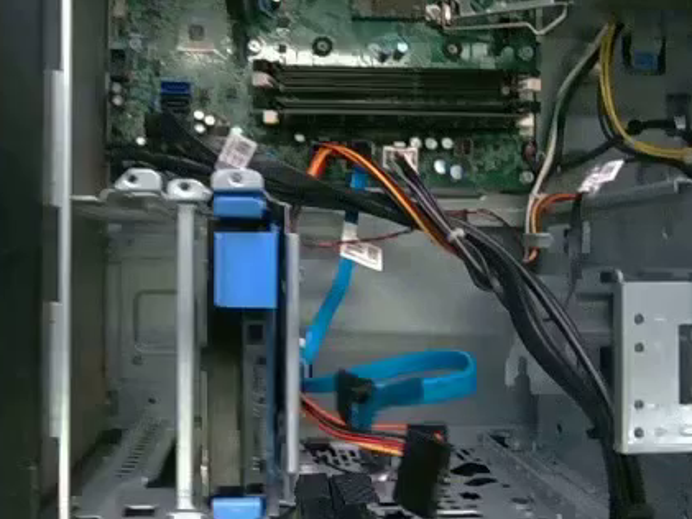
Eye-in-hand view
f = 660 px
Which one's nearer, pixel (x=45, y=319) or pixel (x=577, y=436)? pixel (x=45, y=319)
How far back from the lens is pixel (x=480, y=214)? 0.394 meters
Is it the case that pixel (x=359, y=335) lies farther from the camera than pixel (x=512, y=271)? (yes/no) yes
